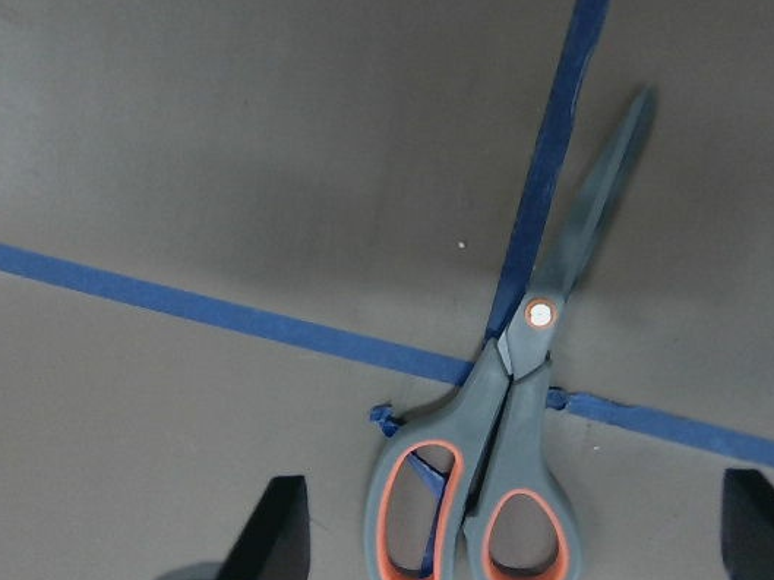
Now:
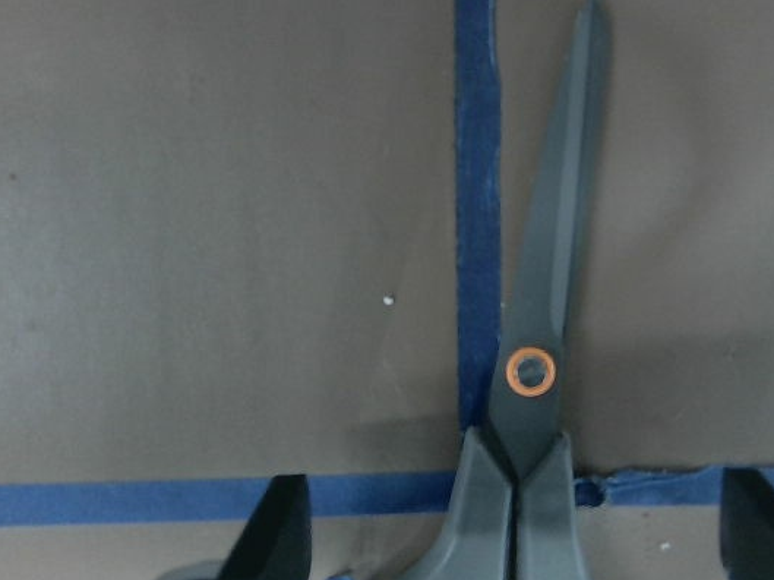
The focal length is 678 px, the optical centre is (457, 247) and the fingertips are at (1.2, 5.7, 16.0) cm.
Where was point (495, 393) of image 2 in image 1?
[514, 321]
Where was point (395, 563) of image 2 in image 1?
[420, 409]
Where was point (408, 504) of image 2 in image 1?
[438, 375]
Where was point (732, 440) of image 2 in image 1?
[660, 394]
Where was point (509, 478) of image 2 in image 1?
[508, 377]
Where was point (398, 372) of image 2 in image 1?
[454, 291]
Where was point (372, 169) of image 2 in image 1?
[471, 155]
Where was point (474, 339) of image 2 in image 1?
[510, 283]
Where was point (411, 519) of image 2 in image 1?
[437, 385]
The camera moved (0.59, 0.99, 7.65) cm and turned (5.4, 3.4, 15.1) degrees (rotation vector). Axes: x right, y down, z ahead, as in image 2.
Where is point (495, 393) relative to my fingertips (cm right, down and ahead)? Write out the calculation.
In image 1: (514, 321)
Lens distortion: small
Without the rotation = (514, 321) rotated by (-5.4, -3.4, -15.1) degrees = (500, 373)
Shift in y = 373 − 393 = -20 px
Pixels from centre = 373 − 247 = 126 px
Depth = (focal length × move down − pixels from centre × move ahead) ÷ shift = (678 × 0.99 − 126 × 7.65) ÷ (-20) = (671.22 − 963.9) ÷ (-20) = -292.68 ÷ (-20) = 14.6 cm
Right of the camera = (x − centre x) × depth ÷ focal length = (495 − 457) × 14.6 ÷ 678 = 0.8 cm
Down from the camera = (y − centre y) × depth ÷ focal length = (393 − 247) × 14.6 ÷ 678 = 3.1 cm
From the fingertips = (right, down, depth) − fingertips = (0.8, 3.1, 14.6) − (1.2, 5.7, 16.0) = (-0.4, -2.6, -1.4) cm
Between the fingers? no
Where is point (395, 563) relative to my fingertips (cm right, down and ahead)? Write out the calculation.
In image 1: (420, 409)
Lens distortion: small
Without the rotation = (420, 409) rotated by (-5.4, -3.4, -15.1) degrees = (432, 488)
Shift in y = 488 − 563 = -75 px
Pixels from centre = 488 − 247 = 241 px
Depth = (focal length × move down − pixels from centre × move ahead) ÷ shift = (678 × 0.99 − 241 × 7.65) ÷ (-75) = (671.22 − 1843.65) ÷ (-75) = -1172.43 ÷ (-75) = 15.6 cm
Right of the camera = (x − centre x) × depth ÷ focal length = (395 − 457) × 15.6 ÷ 678 = -1.4 cm
Down from the camera = (y − centre y) × depth ÷ focal length = (563 − 247) × 15.6 ÷ 678 = 7.3 cm
From the fingertips = (right, down, depth) − fingertips = (-1.4, 7.3, 15.6) − (1.2, 5.7, 16.0) = (-2.6, 1.6, -0.4) cm
Between the fingers? maybe
